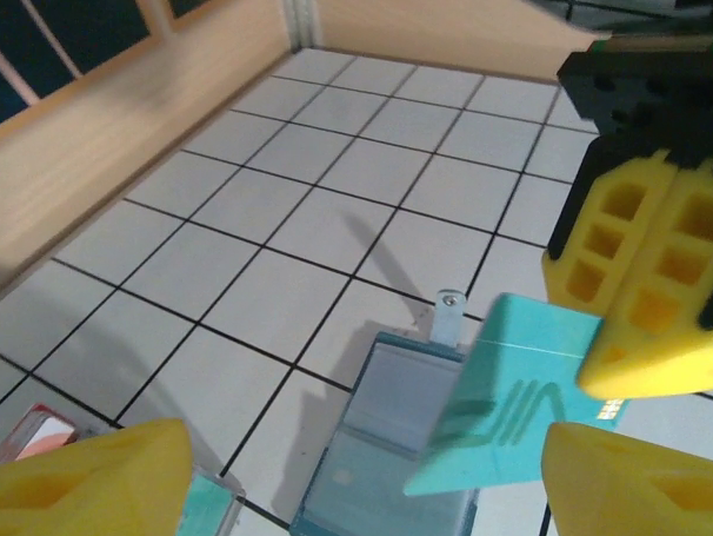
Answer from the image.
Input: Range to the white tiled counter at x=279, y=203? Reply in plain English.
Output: Relative to the camera, the white tiled counter at x=279, y=203 sits at a depth of 49.9 cm.
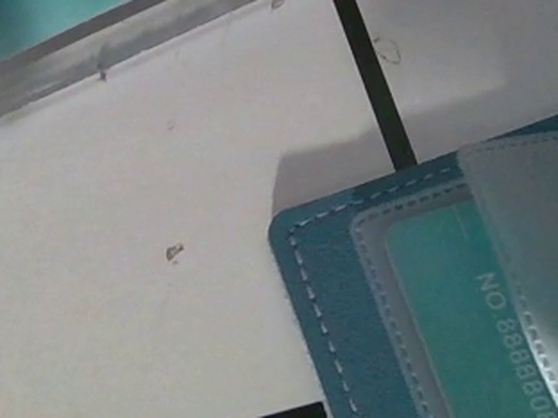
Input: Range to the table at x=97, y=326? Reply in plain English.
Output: Relative to the camera, the table at x=97, y=326 sits at a depth of 11.7 cm.
